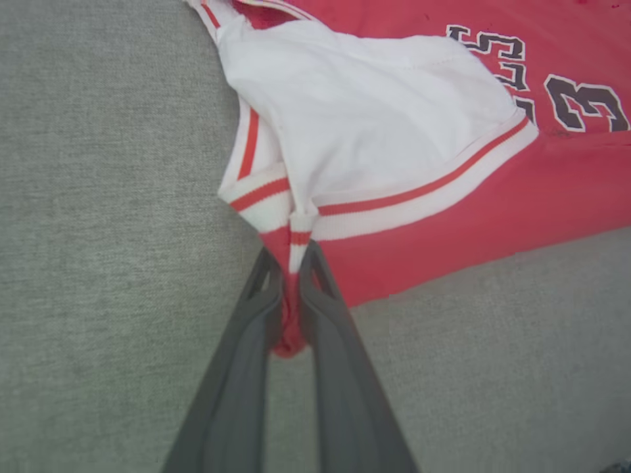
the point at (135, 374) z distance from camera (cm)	12
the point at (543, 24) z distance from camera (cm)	24
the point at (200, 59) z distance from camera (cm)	16
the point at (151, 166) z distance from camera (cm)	14
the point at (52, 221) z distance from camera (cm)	12
